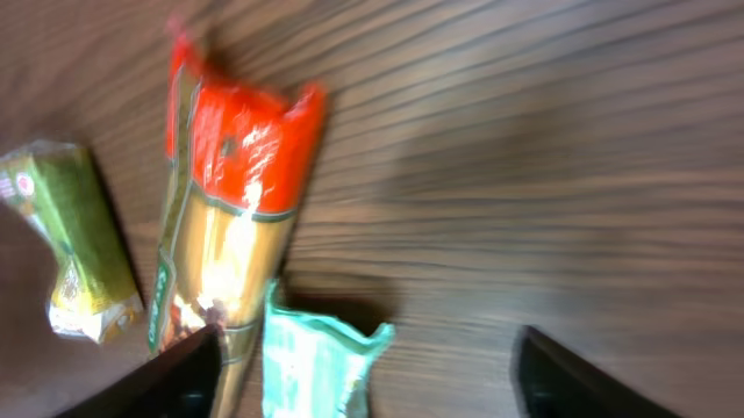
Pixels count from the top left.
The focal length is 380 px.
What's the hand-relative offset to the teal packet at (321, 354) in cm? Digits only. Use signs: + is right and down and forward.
[-2.7, 9.2, 8.6]
